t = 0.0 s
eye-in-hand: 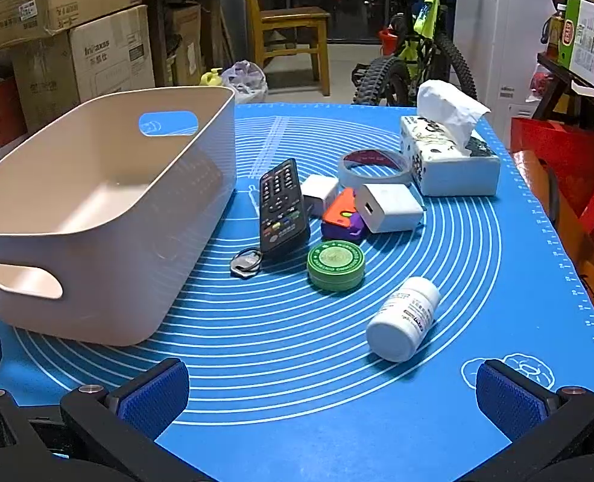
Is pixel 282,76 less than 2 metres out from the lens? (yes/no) no
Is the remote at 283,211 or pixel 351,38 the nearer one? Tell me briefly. That would be the remote at 283,211.
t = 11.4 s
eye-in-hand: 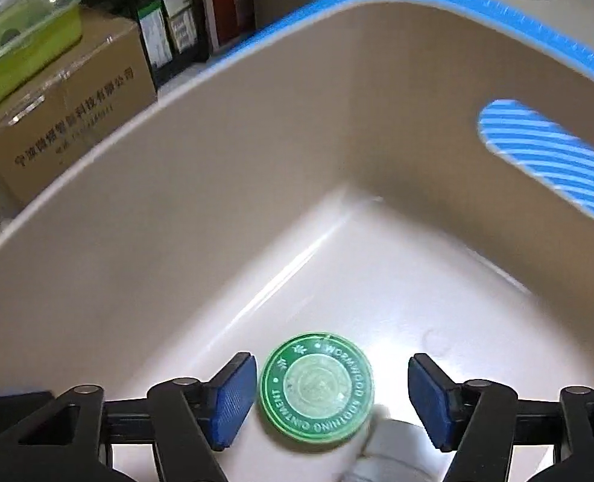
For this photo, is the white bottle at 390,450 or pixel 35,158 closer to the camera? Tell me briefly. The white bottle at 390,450, it seems.
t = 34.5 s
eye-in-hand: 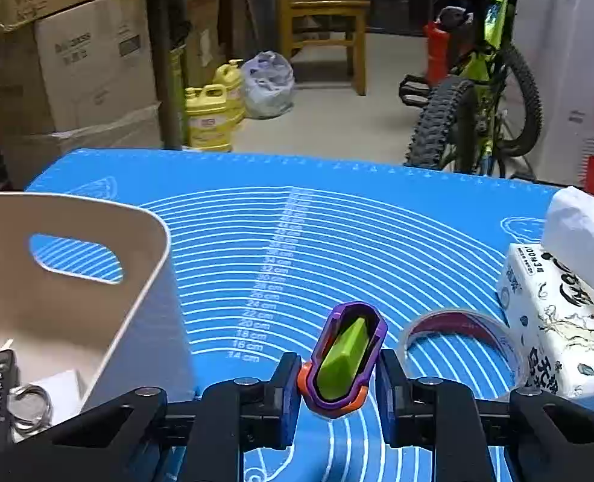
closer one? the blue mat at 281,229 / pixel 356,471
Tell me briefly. It looks like pixel 356,471 is nearer.
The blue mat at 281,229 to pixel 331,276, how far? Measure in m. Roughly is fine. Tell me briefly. Roughly 0.08 metres.
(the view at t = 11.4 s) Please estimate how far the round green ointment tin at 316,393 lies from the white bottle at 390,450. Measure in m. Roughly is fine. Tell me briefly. ~0.04 metres
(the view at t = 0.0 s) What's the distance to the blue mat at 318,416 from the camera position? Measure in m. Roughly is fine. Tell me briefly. Around 0.28 metres.
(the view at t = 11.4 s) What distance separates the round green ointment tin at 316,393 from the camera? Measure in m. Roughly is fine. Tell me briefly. Around 0.18 metres.
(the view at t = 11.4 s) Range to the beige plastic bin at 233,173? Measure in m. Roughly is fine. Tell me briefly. About 0.18 metres.
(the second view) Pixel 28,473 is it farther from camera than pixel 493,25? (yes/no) no
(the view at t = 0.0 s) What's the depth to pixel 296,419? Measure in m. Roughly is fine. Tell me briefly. Maybe 0.28 metres.
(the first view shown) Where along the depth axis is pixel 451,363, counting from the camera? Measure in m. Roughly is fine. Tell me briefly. It's 0.31 metres away.
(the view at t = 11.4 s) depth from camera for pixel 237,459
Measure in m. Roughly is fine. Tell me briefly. Roughly 0.19 metres.
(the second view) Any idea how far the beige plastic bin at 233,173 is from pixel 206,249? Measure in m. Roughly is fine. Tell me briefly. I get 0.04 metres.
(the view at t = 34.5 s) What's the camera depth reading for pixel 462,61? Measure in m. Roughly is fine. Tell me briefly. Depth: 0.89 metres.
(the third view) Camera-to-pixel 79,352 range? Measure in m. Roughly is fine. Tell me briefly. 0.30 metres.
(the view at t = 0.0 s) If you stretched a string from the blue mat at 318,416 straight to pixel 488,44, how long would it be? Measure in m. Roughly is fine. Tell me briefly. About 1.60 metres apart.
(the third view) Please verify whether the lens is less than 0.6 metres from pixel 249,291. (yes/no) yes
